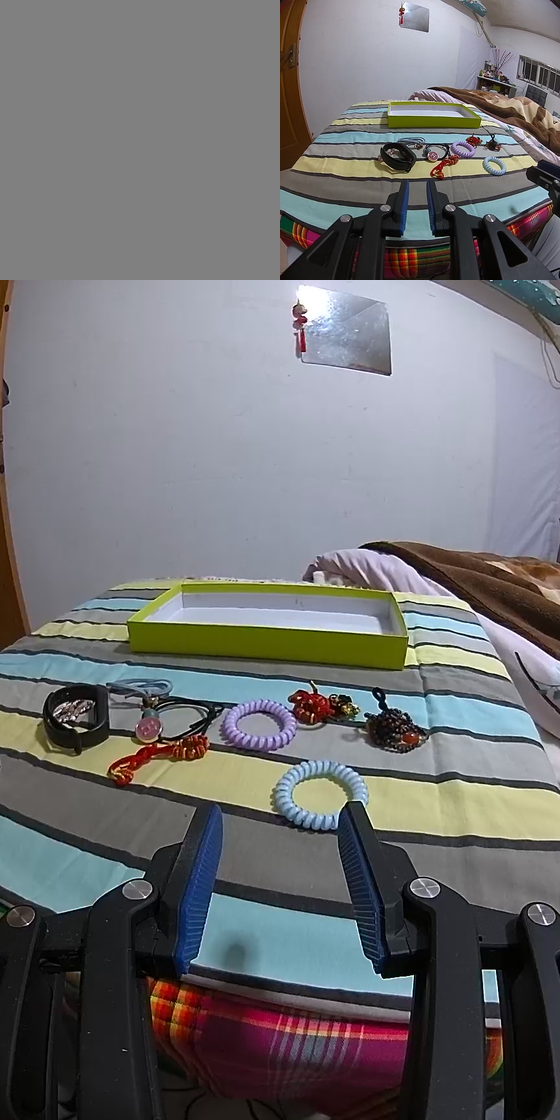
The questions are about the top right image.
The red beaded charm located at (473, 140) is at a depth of 29.8 cm.
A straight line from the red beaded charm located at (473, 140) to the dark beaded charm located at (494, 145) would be 5.8 cm long.
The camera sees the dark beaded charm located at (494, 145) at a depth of 29.1 cm.
